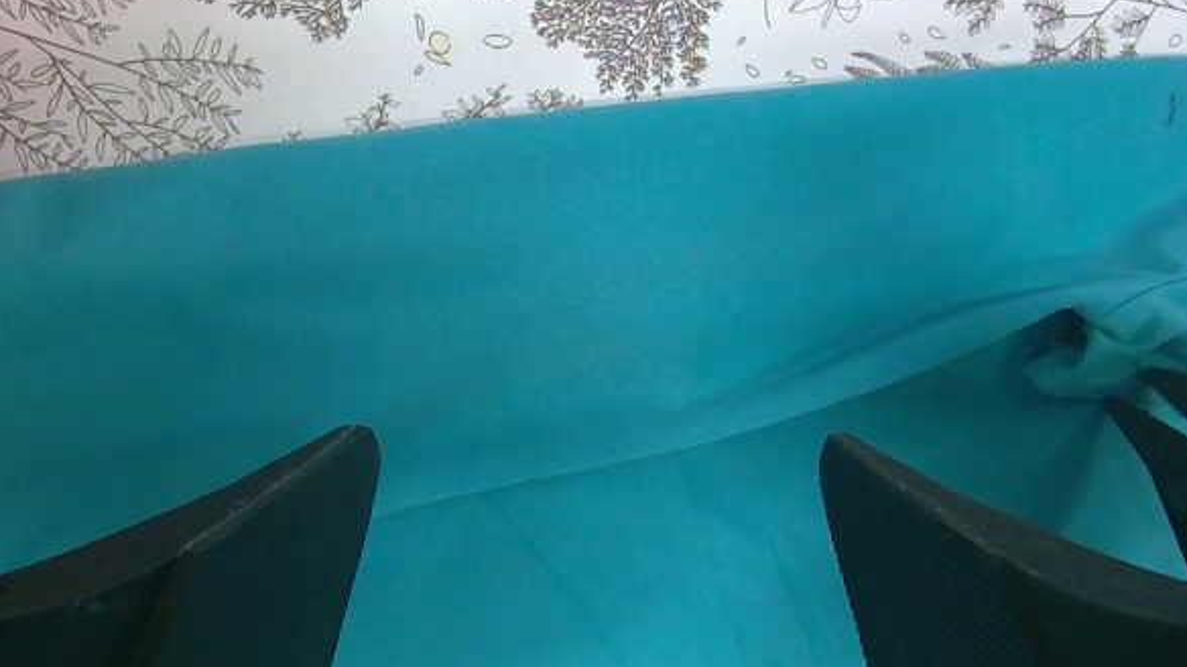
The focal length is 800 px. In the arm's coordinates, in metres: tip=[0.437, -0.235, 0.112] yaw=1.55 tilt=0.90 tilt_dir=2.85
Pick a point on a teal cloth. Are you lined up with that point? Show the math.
Teal cloth: at (604, 324)
Where the gripper would land if lowered straight down: (501, 409)
Offset right in the image: about 0.031 m
Offset up in the image: about 0.024 m
Image right, in the arm's axes = (cos(yaw), sin(yaw)) = (cos(1.55), sin(1.55)) = (0.021, 1.000)
Image up, in the arm's axes = (-sin(yaw), cos(yaw)) = (-1.000, 0.021)
Move = offset right * image right + offset up * image up = 0.031 * (0.021, 1.000) + 0.024 * (-1.000, 0.021) = (-0.023, 0.032) m
Target = tip + move = (0.437, -0.235) + (-0.023, 0.032) = (0.414, -0.203) m
Distance to move = sqrt((-0.023)^2 + 0.032^2) = 0.039 m
Lined up (within 0.02 m)? 0.039 >= 0.02, so no
